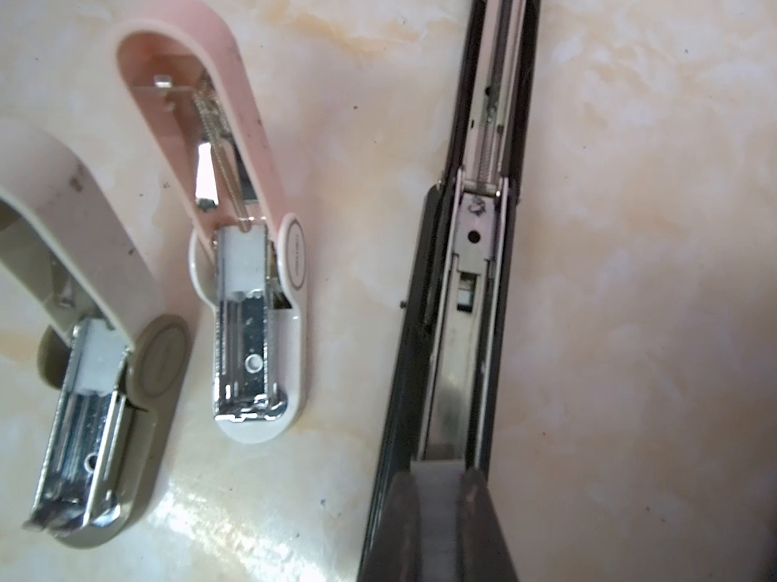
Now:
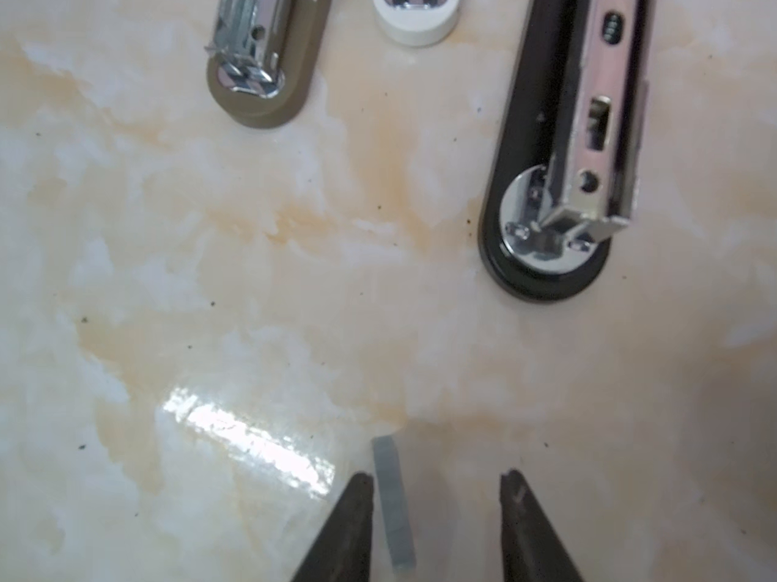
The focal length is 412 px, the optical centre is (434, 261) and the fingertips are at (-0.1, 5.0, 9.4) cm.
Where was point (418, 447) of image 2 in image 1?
out of view
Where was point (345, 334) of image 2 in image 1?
out of view
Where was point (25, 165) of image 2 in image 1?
out of view
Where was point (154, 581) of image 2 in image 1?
out of view
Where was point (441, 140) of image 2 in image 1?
[284, 536]
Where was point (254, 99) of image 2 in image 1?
[88, 533]
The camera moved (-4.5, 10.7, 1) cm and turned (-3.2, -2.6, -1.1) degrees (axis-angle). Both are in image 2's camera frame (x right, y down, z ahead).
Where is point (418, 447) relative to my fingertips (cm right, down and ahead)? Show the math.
Same point in image 1: out of view, so can't triangulate
Estimated depth ≈ 11.5 cm
Right of the camera ≈ -0.4 cm
Down from the camera ≈ 4.9 cm
Offset = (right, down, depth) − fingertips = (-0.4, 4.9, 11.5) − (-0.1, 5.0, 9.4) = (-0.3, -0.1, 2.1) cm
Would closing now pinch that exact spot? no
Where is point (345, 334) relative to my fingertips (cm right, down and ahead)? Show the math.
Same point in image 1: out of view, so can't triangulate
Estimated depth ≈ 11.8 cm
Right of the camera = (x − centre x) × depth ÷ focal length = (345 − 434) × 11.8 ÷ 412 = -2.5 cm
Down from the camera = (y − centre y) × depth ÷ focal length = (334 − 261) × 11.8 ÷ 412 = 2.1 cm
Offset = (right, down, depth) − fingertips = (-2.5, 2.1, 11.8) − (-0.1, 5.0, 9.4) = (-2.4, -2.9, 2.4) cm
Would closing now pinch that exact spot? no
